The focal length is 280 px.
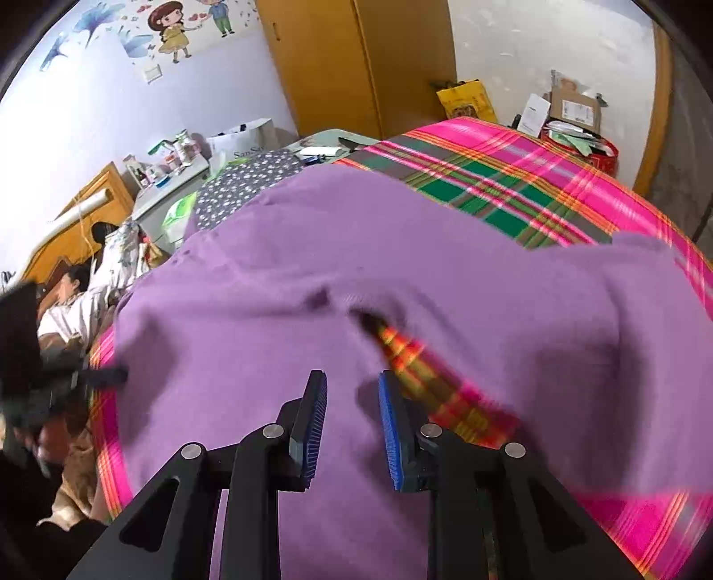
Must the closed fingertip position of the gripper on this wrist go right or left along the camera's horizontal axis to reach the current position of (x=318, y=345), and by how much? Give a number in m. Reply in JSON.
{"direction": "left", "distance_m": 0.025}

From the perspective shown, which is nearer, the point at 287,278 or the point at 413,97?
the point at 287,278

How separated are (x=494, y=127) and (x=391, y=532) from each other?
534mm

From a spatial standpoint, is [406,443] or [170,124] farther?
[170,124]

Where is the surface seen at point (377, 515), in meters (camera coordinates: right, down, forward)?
(0.011, 0.106, 0.111)

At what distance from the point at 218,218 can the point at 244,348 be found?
387 mm

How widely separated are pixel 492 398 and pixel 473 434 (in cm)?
2.3

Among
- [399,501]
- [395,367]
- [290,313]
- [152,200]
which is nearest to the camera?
[399,501]

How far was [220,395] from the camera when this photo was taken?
17.1 centimetres

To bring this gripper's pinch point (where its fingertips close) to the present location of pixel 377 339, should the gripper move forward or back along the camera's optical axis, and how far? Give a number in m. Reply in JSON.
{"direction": "forward", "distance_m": 0.047}

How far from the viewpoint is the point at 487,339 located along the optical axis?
137 millimetres

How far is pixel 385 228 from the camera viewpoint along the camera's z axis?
204 millimetres

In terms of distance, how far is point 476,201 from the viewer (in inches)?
9.54

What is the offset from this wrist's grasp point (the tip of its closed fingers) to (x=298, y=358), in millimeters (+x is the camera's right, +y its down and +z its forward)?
(-38, -3, 43)

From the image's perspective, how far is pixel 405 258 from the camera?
0.182 m

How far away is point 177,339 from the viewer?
21.1 cm

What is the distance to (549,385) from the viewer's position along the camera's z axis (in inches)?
4.85

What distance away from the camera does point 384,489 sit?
0.118 metres

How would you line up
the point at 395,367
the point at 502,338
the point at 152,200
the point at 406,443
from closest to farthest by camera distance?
the point at 406,443, the point at 502,338, the point at 395,367, the point at 152,200

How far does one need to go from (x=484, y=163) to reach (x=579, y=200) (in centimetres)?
13.0

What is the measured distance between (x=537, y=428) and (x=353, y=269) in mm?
158

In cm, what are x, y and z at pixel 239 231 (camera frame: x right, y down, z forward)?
(-12.8, -8.1, 27.5)

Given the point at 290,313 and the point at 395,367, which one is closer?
the point at 395,367

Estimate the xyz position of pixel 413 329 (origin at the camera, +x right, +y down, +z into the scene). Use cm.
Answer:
(3.3, 1.4, 15.8)

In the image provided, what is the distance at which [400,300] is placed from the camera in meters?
0.160

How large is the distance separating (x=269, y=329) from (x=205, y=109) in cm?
160.9

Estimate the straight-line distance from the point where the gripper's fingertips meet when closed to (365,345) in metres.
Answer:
0.042
